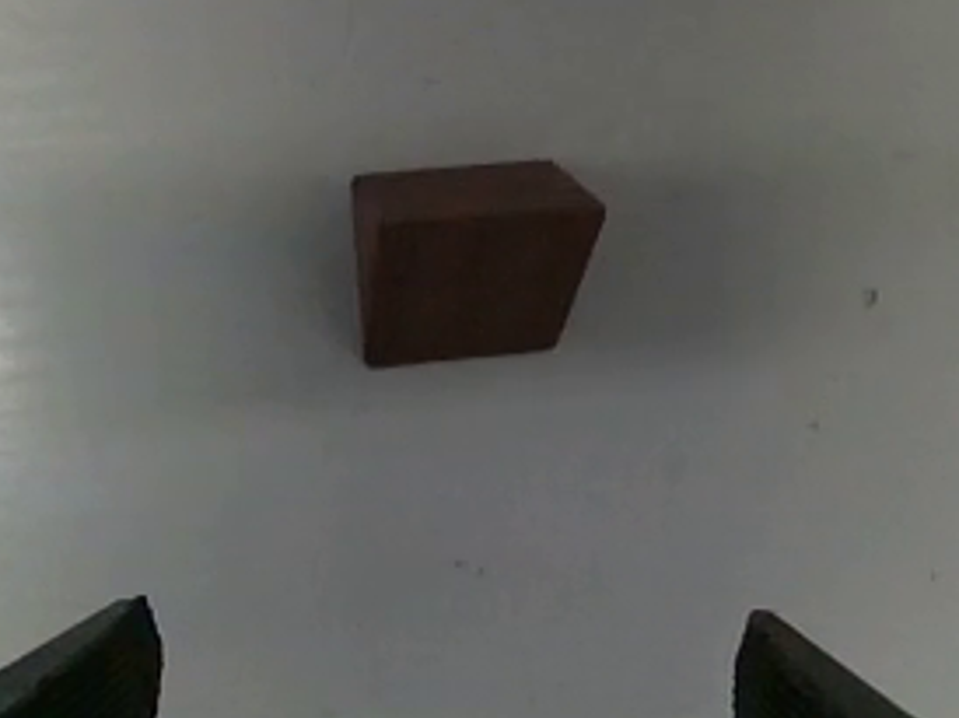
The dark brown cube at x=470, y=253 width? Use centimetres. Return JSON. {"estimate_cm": 3.1}
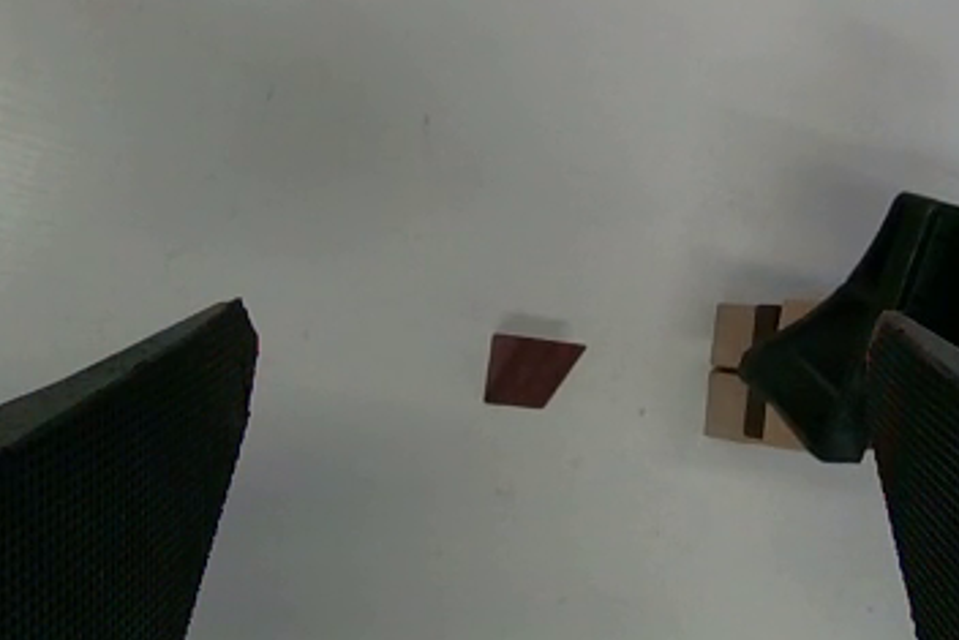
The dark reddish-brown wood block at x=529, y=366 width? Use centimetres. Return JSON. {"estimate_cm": 3.4}
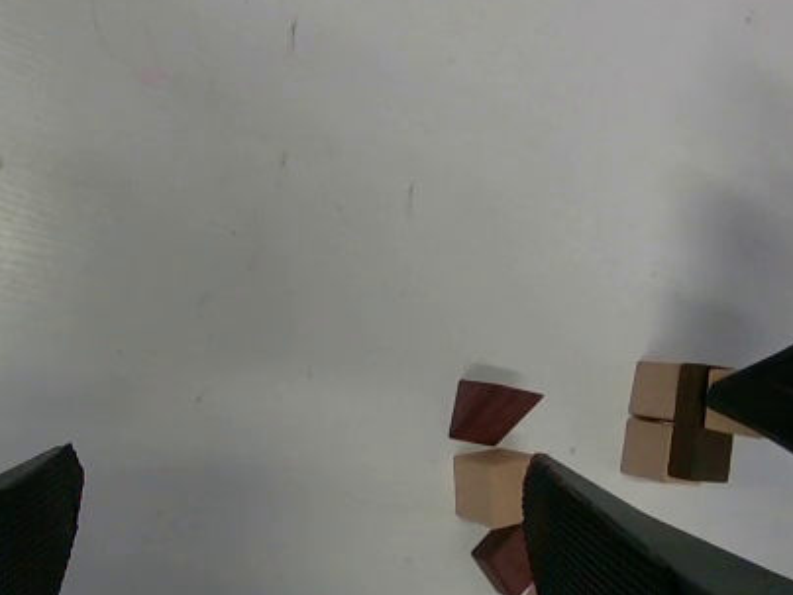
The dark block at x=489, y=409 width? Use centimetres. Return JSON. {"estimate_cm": 3.3}
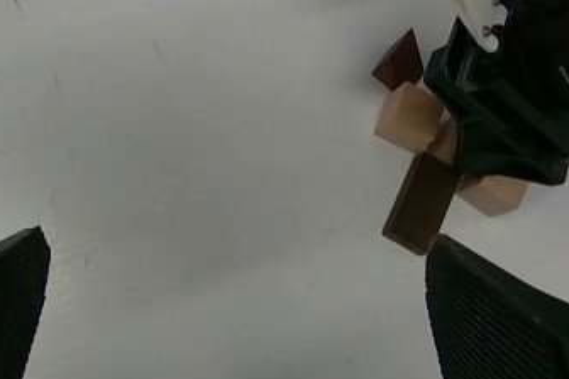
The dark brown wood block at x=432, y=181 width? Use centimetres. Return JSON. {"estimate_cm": 3.2}
